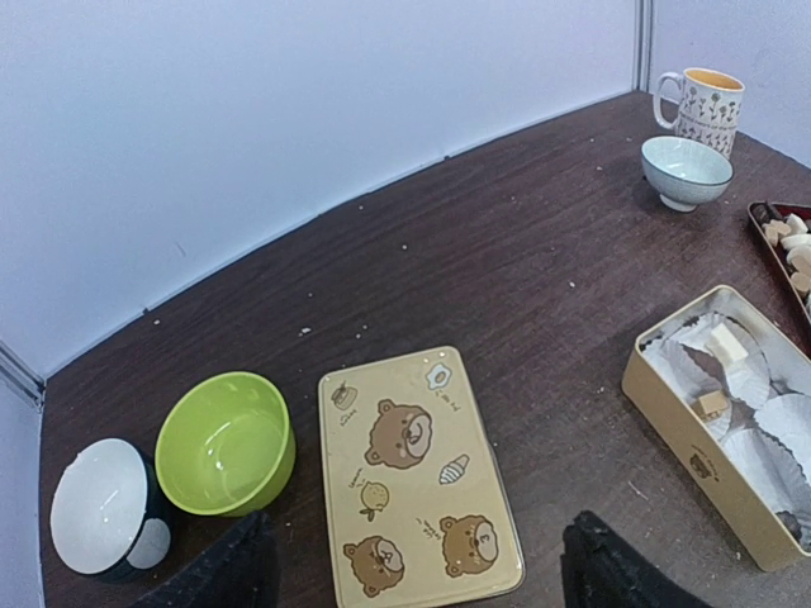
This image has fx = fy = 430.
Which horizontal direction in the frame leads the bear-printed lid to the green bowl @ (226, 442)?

left

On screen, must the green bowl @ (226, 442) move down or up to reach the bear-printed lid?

down

